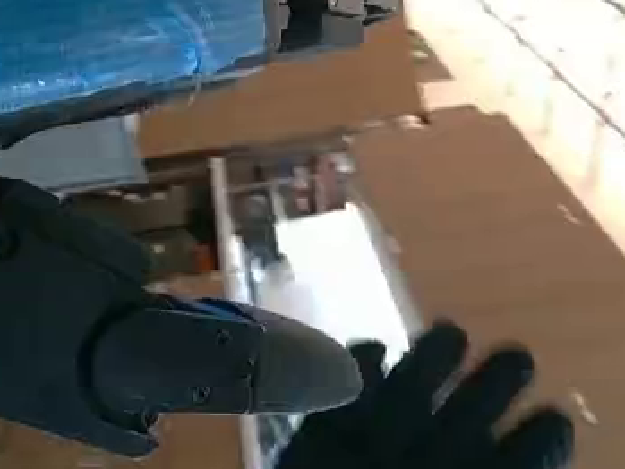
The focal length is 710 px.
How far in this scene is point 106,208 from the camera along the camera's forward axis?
3563mm

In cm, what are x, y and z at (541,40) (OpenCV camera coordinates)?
(155.3, -132.1, 478.3)

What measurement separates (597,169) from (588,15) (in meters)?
0.94

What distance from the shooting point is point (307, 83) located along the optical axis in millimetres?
3567

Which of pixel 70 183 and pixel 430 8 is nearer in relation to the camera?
pixel 70 183

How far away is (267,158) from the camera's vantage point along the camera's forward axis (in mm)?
3770

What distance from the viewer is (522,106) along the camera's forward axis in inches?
185.37

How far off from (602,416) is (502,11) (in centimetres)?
344.5

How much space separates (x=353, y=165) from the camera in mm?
3828

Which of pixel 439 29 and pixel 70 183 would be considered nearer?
pixel 70 183

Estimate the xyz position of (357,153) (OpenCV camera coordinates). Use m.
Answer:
(0.246, -0.455, 3.917)

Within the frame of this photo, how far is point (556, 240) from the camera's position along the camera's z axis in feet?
10.64

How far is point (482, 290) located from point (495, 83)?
2359 mm

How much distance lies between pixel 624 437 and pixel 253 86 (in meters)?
2.27

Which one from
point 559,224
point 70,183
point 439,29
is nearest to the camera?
point 70,183

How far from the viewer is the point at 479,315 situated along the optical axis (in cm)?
293.0

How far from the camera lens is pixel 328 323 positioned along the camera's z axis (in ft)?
10.84

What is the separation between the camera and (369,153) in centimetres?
391.0

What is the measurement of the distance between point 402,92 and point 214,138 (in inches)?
38.97

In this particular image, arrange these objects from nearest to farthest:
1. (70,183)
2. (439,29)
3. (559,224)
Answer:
(70,183) → (559,224) → (439,29)

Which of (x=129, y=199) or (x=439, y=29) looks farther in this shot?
(x=439, y=29)

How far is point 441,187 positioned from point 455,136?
0.48m

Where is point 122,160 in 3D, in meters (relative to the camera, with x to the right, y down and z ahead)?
(-0.300, -0.118, 1.096)
